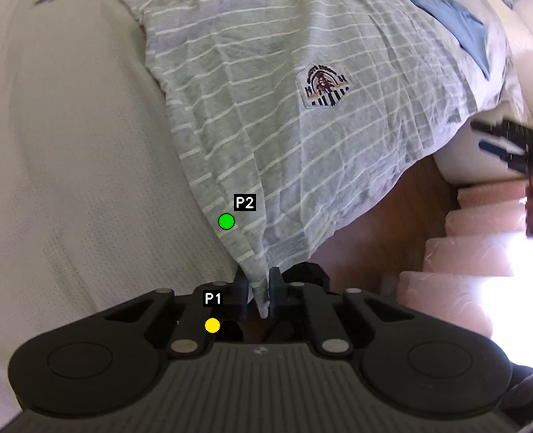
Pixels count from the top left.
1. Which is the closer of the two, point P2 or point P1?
Looks like point P1.
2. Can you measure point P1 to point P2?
I get 90 mm.
